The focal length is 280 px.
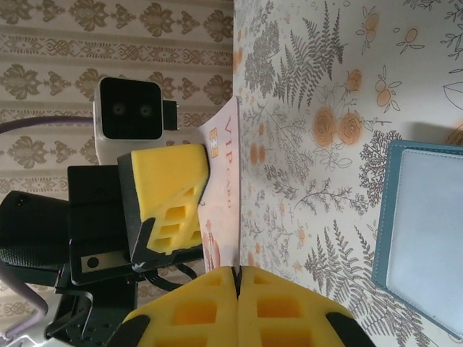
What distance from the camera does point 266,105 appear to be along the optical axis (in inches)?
16.70

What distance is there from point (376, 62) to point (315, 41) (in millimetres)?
96

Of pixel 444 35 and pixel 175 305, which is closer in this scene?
pixel 175 305

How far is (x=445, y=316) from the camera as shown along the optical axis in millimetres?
153

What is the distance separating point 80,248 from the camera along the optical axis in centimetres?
16.0

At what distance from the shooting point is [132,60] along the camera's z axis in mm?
605

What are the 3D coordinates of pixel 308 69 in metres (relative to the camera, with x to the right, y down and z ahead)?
(0.081, -0.113, 0.305)

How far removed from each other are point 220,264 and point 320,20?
0.877ft

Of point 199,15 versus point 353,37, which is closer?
point 353,37

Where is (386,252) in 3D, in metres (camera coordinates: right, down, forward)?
(0.104, 0.054, 0.190)

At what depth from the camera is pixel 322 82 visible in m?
0.28

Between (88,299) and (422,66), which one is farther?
(88,299)

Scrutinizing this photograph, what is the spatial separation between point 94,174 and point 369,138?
20.0 centimetres

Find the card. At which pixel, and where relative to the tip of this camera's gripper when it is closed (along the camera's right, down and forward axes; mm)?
[225, 188], offset (-4, -30, 16)

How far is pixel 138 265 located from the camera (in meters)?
0.15

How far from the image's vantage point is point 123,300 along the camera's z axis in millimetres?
246

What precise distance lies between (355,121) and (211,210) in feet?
0.56

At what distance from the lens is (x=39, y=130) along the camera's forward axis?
582mm
